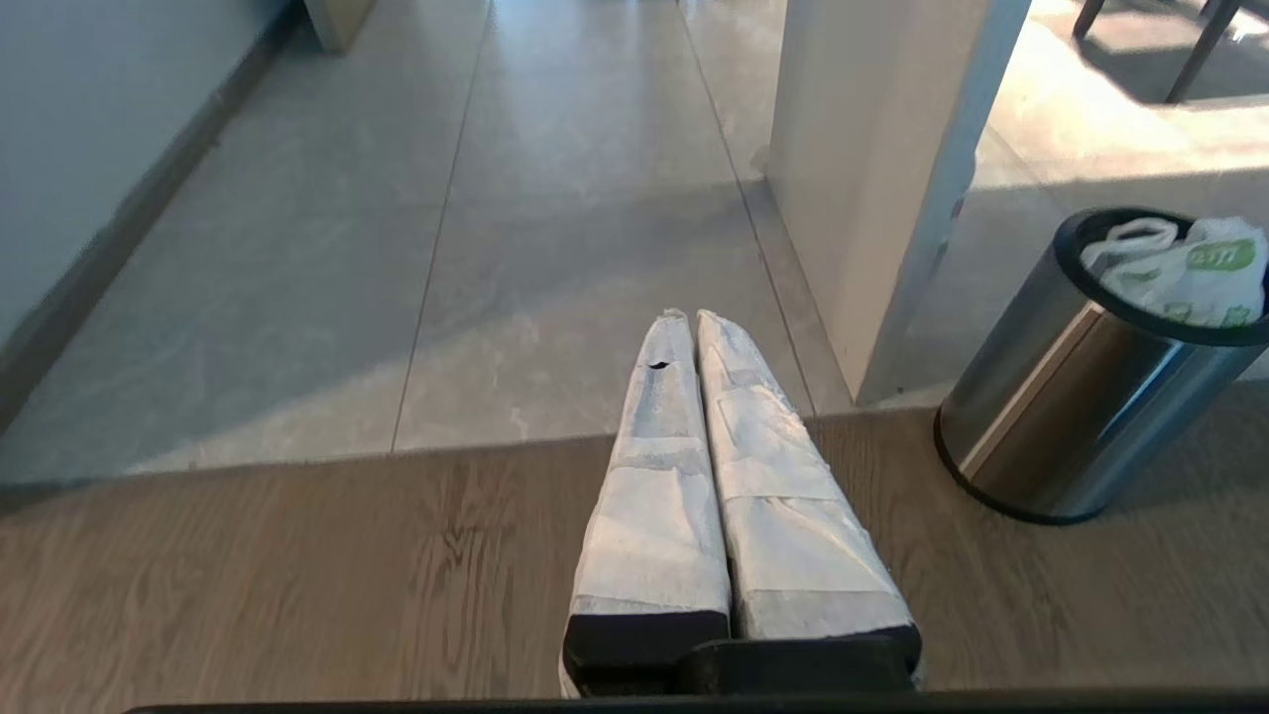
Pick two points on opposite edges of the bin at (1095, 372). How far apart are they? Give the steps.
Actual size ≈ 22.4 cm
Opposite edges: (1018, 293), (1166, 444)
Apparent size = √((1166 - 1018)² + (444 - 293)²) = 211 px
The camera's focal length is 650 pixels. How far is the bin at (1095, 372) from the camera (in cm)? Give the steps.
Distance from the camera = focal length × actual size / apparent size = 650 × 22.4 / 211 = 69.0 cm
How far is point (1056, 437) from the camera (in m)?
0.715
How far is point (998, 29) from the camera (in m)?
0.554
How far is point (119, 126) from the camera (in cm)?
124.8
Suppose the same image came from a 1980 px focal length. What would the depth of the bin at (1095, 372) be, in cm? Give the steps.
Distance from the camera = focal length × actual size / apparent size = 1980 × 22.4 / 211 = 210.2 cm
